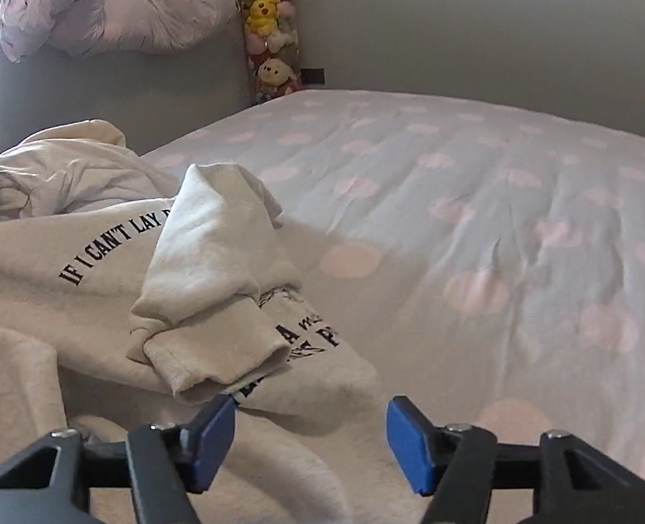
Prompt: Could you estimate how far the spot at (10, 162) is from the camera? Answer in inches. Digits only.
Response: 18.6

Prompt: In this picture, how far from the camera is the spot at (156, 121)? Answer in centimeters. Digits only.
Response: 179.6

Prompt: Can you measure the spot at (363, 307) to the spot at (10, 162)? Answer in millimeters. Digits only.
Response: 473

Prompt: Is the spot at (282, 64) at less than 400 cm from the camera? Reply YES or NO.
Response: YES

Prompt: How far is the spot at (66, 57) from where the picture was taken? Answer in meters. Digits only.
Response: 1.344

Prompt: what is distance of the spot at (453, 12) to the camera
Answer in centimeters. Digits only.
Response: 167.4

